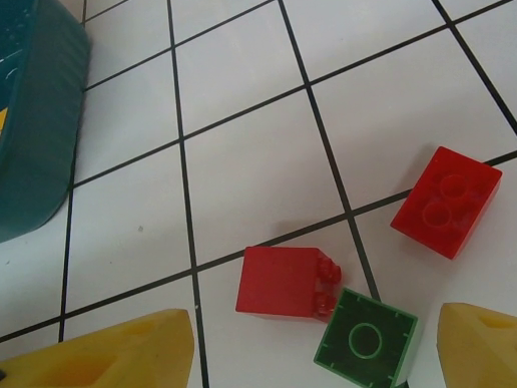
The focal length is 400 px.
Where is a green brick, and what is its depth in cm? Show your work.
Position in the image: (367, 341)
Edge pixels: (354, 383), (385, 305)
Size in the image = sqrt((385 - 354)**2 + (383 - 305)**2) = 84 px
Actual size ~ 3.1 cm
Distance from the camera = focal length * actual size / size in the image = 400 * 3.1 / 84 = 14.8 cm
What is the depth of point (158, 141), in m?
0.29
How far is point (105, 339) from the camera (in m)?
0.07
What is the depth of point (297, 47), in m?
0.29
